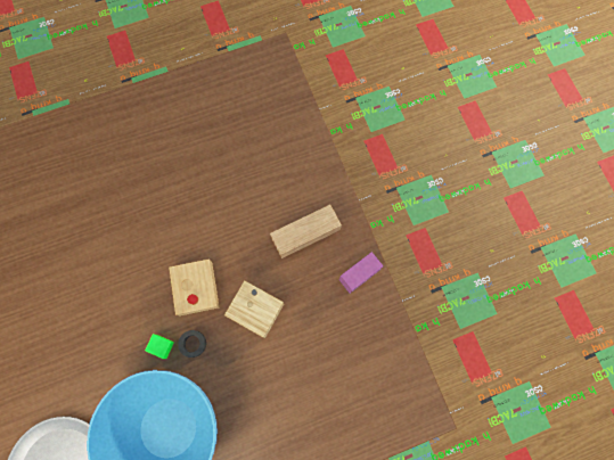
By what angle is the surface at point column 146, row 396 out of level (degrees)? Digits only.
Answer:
50
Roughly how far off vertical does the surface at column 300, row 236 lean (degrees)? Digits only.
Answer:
89
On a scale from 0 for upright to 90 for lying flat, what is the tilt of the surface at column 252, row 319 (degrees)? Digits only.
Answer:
90
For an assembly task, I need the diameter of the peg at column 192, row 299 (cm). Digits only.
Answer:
2
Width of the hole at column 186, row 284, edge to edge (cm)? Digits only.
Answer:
2
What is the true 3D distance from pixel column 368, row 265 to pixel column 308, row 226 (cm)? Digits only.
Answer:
14
